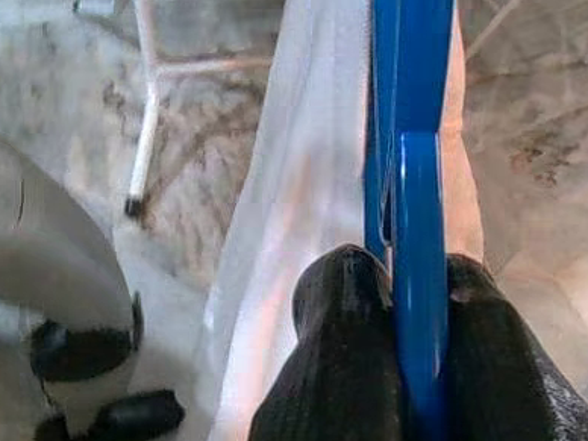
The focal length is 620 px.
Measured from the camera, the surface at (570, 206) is 46 in away.
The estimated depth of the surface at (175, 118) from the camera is 49 in.
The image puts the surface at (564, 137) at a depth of 51 in.
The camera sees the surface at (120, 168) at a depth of 45 in.
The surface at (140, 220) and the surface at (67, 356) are 17 in apart.
